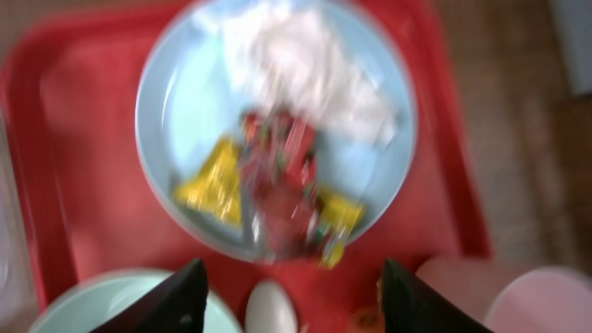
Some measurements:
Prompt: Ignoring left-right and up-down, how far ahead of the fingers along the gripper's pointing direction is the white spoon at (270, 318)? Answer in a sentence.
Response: For the fingertips to be even with the white spoon at (270, 318), the arm must advance 6.4 centimetres.

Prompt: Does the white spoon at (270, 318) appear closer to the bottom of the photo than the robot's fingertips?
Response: Yes.

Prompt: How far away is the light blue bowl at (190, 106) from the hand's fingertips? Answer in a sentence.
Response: Right now, the light blue bowl at (190, 106) is 15.3 centimetres from the gripper tips.

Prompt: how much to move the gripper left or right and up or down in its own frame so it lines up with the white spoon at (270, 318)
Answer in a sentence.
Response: The in-plane displacement from the gripper axis to the white spoon at (270, 318) amounts to 1.6 centimetres left and 10.7 centimetres down.

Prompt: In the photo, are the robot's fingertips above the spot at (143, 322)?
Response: Yes.

